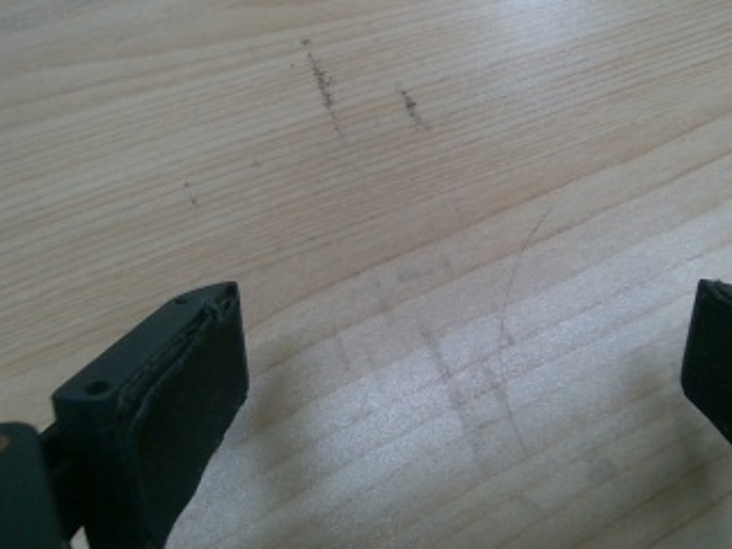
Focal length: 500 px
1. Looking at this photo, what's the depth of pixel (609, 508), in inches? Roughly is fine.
4
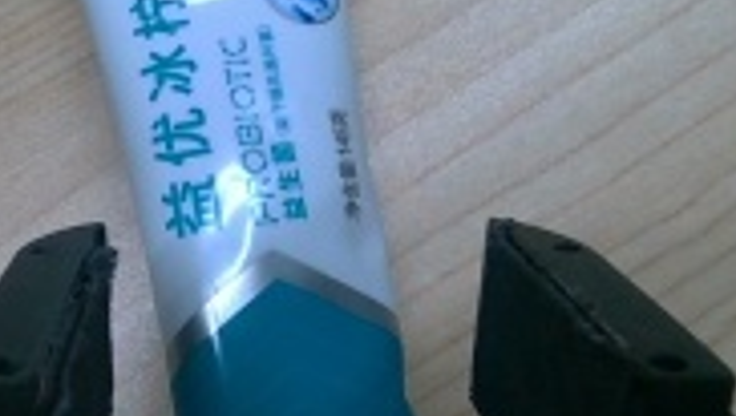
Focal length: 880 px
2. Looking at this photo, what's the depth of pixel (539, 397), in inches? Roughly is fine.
4
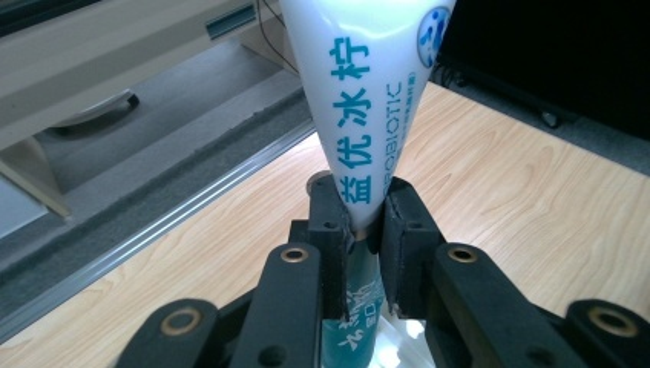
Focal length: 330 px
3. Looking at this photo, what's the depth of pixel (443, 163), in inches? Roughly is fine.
16
